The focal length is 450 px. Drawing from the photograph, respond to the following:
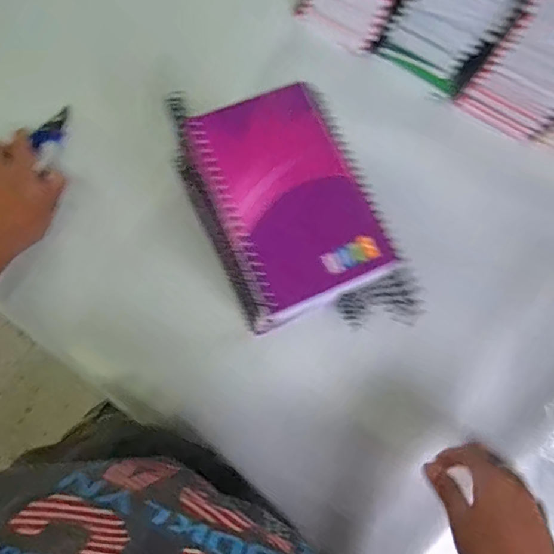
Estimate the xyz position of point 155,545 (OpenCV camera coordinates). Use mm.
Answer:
(-57, 126, 213)

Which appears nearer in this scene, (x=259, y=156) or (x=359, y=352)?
(x=259, y=156)

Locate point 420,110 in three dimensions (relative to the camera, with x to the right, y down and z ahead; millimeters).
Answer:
(173, -201, 547)

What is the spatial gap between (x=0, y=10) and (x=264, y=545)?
693 millimetres

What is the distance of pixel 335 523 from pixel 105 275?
331 millimetres

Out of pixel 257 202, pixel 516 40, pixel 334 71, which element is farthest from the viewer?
pixel 334 71

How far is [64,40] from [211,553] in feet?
2.295

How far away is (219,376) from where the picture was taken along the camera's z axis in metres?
0.455

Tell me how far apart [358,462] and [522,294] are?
242 millimetres

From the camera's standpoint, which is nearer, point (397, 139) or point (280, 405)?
point (280, 405)

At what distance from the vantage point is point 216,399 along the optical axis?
0.449 m

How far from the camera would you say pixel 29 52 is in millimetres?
610

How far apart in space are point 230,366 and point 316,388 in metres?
0.089

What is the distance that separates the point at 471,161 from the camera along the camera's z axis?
53.6 cm

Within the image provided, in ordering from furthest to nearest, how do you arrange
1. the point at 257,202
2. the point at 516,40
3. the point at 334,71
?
1. the point at 334,71
2. the point at 516,40
3. the point at 257,202

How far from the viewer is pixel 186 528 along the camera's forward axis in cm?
23.6

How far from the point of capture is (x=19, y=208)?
17.12 inches

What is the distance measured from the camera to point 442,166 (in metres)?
0.550

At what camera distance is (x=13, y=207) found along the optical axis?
432mm

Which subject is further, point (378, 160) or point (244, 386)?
point (378, 160)

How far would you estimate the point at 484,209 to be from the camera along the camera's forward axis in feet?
1.738

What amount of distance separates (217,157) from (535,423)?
1.221 ft

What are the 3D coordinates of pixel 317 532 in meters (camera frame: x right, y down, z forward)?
(0.037, 0.237, 0.421)
